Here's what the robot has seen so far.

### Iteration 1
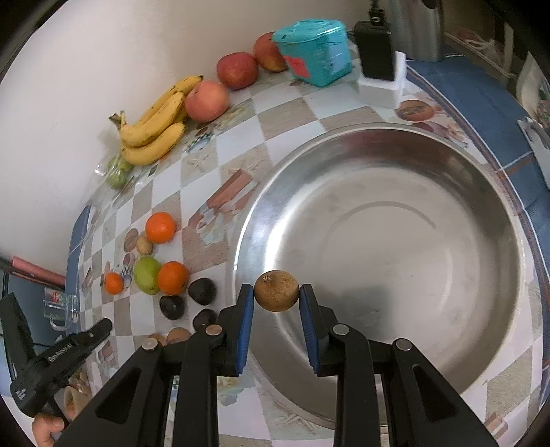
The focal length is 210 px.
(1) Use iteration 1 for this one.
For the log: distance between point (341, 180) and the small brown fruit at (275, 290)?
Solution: ~11.6 cm
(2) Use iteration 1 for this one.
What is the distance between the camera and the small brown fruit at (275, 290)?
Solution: ~11.3 cm

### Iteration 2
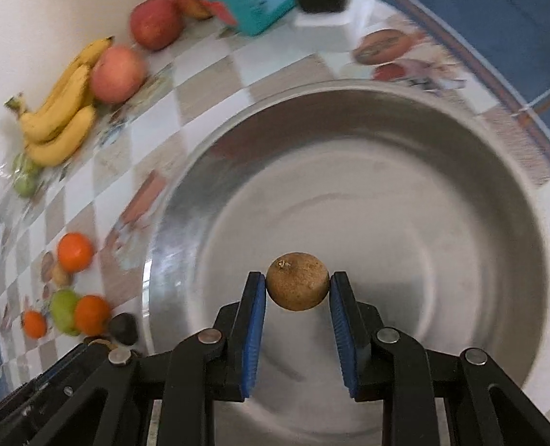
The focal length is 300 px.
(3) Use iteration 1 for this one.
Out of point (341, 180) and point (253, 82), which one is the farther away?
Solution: Point (253, 82)
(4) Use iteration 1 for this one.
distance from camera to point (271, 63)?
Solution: ~26.0 cm
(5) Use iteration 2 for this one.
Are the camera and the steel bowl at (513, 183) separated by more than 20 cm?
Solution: No
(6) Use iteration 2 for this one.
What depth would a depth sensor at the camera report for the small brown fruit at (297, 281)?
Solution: ~11.3 cm
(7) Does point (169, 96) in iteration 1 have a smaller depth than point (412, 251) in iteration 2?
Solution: No
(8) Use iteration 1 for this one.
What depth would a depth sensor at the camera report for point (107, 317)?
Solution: ~27.4 cm
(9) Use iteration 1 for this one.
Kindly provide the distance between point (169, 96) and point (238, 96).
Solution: ~13.0 cm
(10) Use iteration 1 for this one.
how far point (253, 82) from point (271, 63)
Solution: ~4.9 cm
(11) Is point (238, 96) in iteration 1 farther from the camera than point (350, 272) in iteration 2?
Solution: Yes
